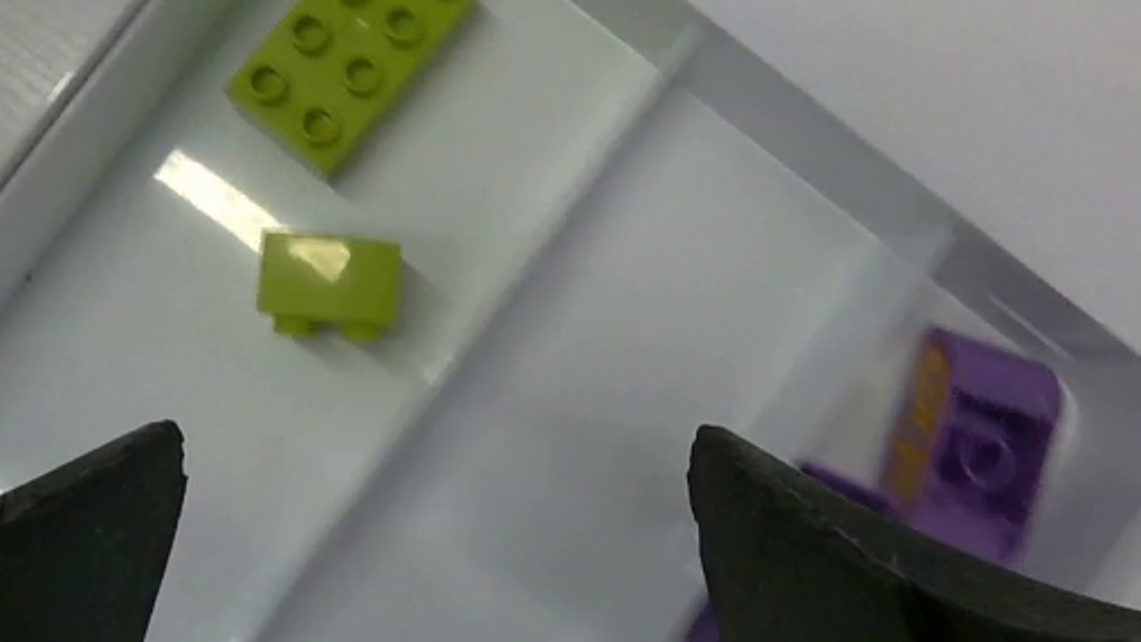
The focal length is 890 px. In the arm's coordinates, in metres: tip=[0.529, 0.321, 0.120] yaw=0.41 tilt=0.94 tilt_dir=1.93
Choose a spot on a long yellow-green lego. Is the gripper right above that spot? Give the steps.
Long yellow-green lego: pixel (360, 37)
Where the gripper would land: (426, 426)
Offset right in the image: about -0.016 m
Offset up in the image: about 0.096 m
Image right, in the arm's axes = (cos(yaw), sin(yaw)) = (cos(0.41), sin(0.41)) = (0.917, 0.399)
Image up, in the arm's axes = (-sin(yaw), cos(yaw)) = (-0.399, 0.917)
Move = offset right * image right + offset up * image up = -0.016 * (0.917, 0.399) + 0.096 * (-0.399, 0.917) = (-0.053, 0.082) m
Goal = tip + move = (0.529, 0.321) + (-0.053, 0.082) = (0.476, 0.403) m
Length of the move = sqrt((-0.053)^2 + 0.082^2) = 0.098 m
Lined up (within 0.02 m)? 0.098 >= 0.02, so no
